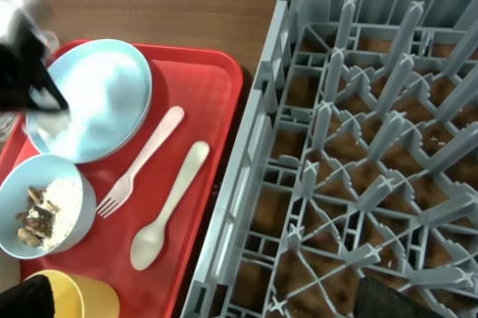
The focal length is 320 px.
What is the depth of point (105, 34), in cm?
47.4
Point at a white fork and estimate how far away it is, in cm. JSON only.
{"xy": [119, 195], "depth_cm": 36.8}
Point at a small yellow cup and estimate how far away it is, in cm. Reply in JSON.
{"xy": [85, 297], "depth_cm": 26.5}
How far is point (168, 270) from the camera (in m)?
0.33
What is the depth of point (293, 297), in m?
0.29
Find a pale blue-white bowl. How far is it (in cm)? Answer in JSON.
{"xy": [44, 167], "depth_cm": 37.5}
